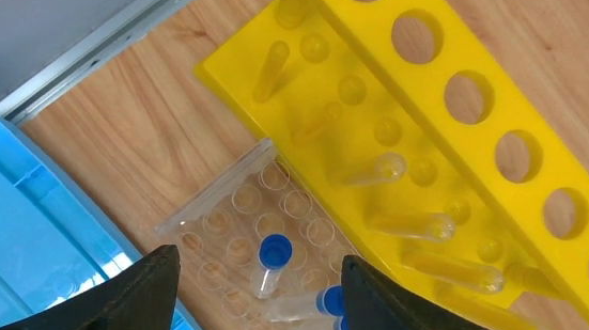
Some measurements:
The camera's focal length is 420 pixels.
Which way must the yellow holed tube rack at (x=372, y=115) move to reach the blue lid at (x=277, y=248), left or right?
Answer:
left
The yellow holed tube rack at (x=372, y=115) stays put while the blue lid is moved to it. Is that move closer to the camera or farther from the camera?
Answer:
farther
In the displayed image, does the yellow holed tube rack at (x=372, y=115) lie down or up relative to the blue lid?
Answer:
up
